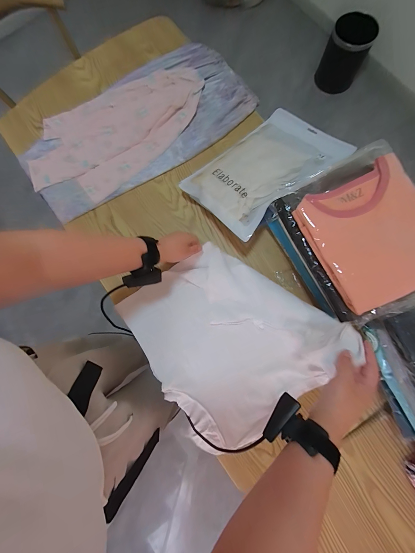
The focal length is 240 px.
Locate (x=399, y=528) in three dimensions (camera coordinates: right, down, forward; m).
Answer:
(0.386, 0.509, 0.489)

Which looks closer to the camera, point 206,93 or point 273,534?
point 273,534

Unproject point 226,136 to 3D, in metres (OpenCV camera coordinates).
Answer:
(0.052, -0.376, 0.652)

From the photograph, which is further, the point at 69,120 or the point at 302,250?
the point at 69,120

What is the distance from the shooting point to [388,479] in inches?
19.79

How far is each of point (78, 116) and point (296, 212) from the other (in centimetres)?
64.5

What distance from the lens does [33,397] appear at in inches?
7.76

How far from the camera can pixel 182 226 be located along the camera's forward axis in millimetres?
612

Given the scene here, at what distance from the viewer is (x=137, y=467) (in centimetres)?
46.9

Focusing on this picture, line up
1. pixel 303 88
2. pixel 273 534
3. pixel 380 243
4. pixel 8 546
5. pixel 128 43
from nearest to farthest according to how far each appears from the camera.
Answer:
pixel 8 546, pixel 273 534, pixel 380 243, pixel 128 43, pixel 303 88

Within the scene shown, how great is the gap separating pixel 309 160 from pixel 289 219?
206 millimetres

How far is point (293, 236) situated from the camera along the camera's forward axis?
1.589 feet

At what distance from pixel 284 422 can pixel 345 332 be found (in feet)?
0.56

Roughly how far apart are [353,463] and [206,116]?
35.01 inches

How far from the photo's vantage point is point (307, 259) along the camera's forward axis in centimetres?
46.8

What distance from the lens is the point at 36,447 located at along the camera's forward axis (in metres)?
0.18

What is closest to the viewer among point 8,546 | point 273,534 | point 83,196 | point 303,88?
point 8,546

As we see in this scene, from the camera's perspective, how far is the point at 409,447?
19.10 inches

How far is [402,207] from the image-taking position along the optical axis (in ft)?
1.43

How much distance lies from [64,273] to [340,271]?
448mm

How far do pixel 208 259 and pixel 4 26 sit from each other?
7.278ft

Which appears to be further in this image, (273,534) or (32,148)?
(32,148)

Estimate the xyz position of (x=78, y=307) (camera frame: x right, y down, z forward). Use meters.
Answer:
(-0.679, 0.161, 1.276)
